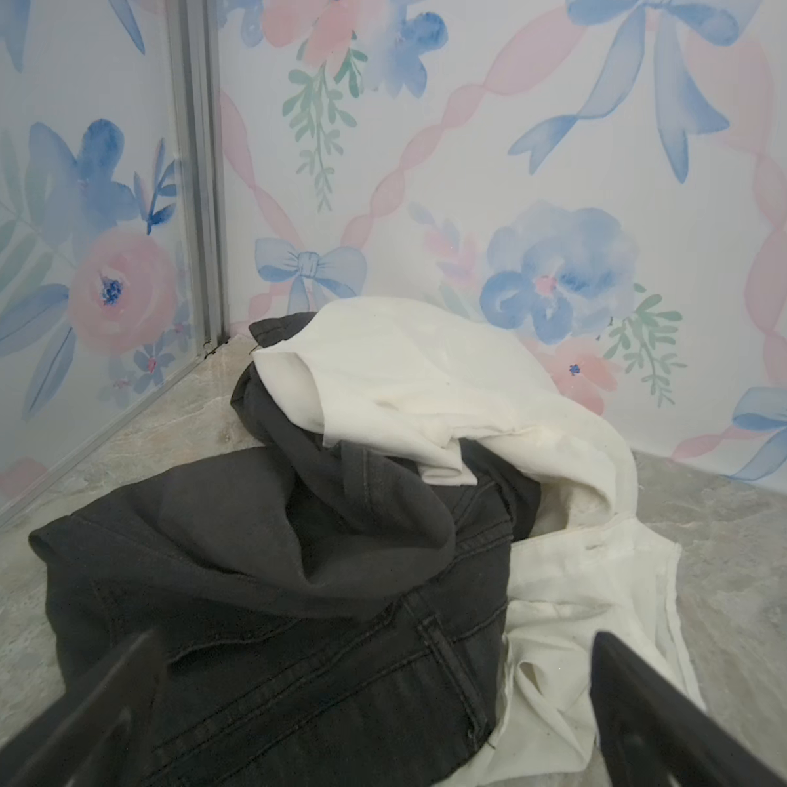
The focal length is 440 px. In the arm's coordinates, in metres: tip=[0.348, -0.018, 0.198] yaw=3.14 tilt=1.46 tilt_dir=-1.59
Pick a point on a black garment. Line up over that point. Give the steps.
Black garment: at (262, 545)
Spot straight below the gripper: below the image
Gap right in the image ~ -0.041 m
Gap up in the image ~ 0.099 m
Image right, in the arm's axes = (cos(yaw), sin(yaw)) = (cos(3.14), sin(3.14)) = (-1.000, 0.002)
Image up, in the arm's axes = (-sin(yaw), cos(yaw)) = (-0.002, -1.000)
Move = gap right * image right + gap up * image up = -0.041 * (-1.000, 0.002) + 0.099 * (-0.002, -1.000) = (0.041, -0.099) m
Goal = tip + move = (0.348, -0.018) + (0.041, -0.099) = (0.389, -0.117) m
Distance to move = sqrt(0.041**2 + (-0.099)**2) = 0.107 m
Lined up before the move (within 0.02 m)? 0.107 >= 0.02, so no
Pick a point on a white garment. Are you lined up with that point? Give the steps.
White garment: at (433, 382)
Spot straight below the gripper: below the image
Gap right in the image ~ 0.057 m
Gap up in the image ~ 0.224 m
Image right, in the arm's axes = (cos(yaw), sin(yaw)) = (cos(3.14), sin(3.14)) = (-1.000, 0.002)
Image up, in the arm's axes = (-sin(yaw), cos(yaw)) = (-0.002, -1.000)
Move = gap right * image right + gap up * image up = 0.057 * (-1.000, 0.002) + 0.224 * (-0.002, -1.000) = (-0.057, -0.224) m
Goal = tip + move = (0.348, -0.018) + (-0.057, -0.224) = (0.291, -0.242) m
Distance to move = sqrt((-0.057)**2 + (-0.224)**2) = 0.231 m
Lined up (within 0.02 m)? 0.231 >= 0.02, so no
